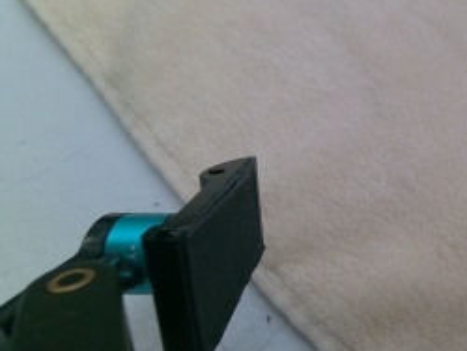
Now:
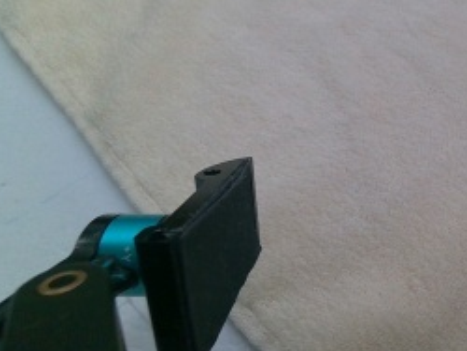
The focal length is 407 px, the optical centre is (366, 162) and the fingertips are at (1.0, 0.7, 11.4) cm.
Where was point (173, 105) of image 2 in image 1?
[193, 66]
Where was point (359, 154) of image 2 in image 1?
[386, 119]
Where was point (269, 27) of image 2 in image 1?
out of view
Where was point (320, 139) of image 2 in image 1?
[345, 103]
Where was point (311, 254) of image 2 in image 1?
[336, 219]
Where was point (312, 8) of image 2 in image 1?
out of view
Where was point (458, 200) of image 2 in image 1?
out of view
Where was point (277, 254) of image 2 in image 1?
[301, 218]
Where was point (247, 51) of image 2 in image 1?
[269, 14]
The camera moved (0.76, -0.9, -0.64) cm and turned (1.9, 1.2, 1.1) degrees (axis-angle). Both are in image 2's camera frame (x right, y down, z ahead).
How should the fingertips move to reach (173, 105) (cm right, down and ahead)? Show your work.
Match in image 1: (193, 66)
Lens distortion: small
With the camera's turn undone = (193, 66) rotated by (-1.9, -1.2, -1.1) degrees = (182, 83)
Parallax in y = 83 - 105 = -22 px
Pixels from centre = 83 - 162 = -79 px
Depth = (focal length * move down - pixels from centre * move ahead) / parallax = (407 * (-0.9) - (-79) * (-0.64)) / (-22) = (-366.3 - 50.56) / (-22) = -416.86 / (-22) = 18.9 cm
Right of the camera = (x - centre x) * depth / focal length = (173 - 366) * 18.9 / 407 = -9.0 cm
Down from the camera = (y - centre y) * depth / focal length = (105 - 162) * 18.9 / 407 = -2.6 cm
From the fingertips = (right, down, depth) - fingertips = (-9.0, -2.6, 18.9) - (1.0, 0.7, 11.4) = (-10.0, -3.3, 7.5) cm
Is that point where the fingertips would close? no
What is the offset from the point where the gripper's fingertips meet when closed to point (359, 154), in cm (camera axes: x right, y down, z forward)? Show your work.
Match in image 1: (386, 119)
Lens distortion: small
With the camera's turn undone = (386, 119) rotated by (-1.9, -1.2, -1.1) degrees = (377, 132)
Parallax in y = 132 - 154 = -22 px
Pixels from centre = 132 - 162 = -30 px
Depth = (focal length * move down - pixels from centre * move ahead) / parallax = (407 * (-0.9) - (-30) * (-0.64)) / (-22) = (-366.3 - 19.2) / (-22) = -385.5 / (-22) = 17.5 cm
Right of the camera = (x - centre x) * depth / focal length = (359 - 366) * 17.5 / 407 = -0.3 cm
Down from the camera = (y - centre y) * depth / focal length = (154 - 162) * 17.5 / 407 = -0.3 cm
From the fingertips = (right, down, depth) - fingertips = (-0.3, -0.3, 17.5) - (1.0, 0.7, 11.4) = (-1.3, -1.0, 6.1) cm
Is that point where the fingertips would close? no
